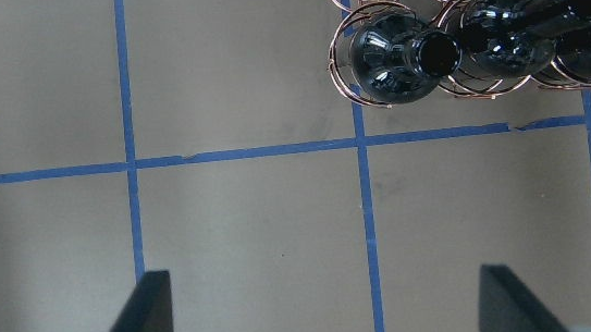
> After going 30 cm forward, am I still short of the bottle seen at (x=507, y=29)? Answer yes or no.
no
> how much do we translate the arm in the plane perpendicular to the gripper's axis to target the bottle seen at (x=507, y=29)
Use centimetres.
14.3 to the right, 7.9 up
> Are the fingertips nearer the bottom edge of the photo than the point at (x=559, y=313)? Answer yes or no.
no
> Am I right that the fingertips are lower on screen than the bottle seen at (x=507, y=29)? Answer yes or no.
yes
